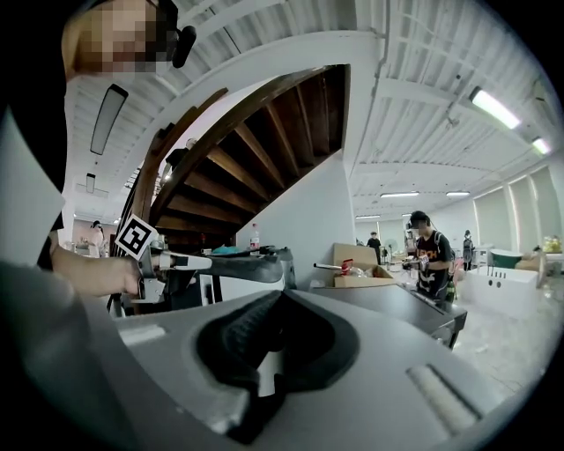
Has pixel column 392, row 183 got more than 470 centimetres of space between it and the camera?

Nope

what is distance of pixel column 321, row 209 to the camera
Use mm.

About 1831 millimetres

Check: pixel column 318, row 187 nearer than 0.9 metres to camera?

Nope

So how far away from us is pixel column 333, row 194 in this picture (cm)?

About 181.6 centimetres

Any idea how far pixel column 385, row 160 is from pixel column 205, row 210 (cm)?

About 316.5 centimetres

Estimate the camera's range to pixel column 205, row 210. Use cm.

About 135.1 centimetres

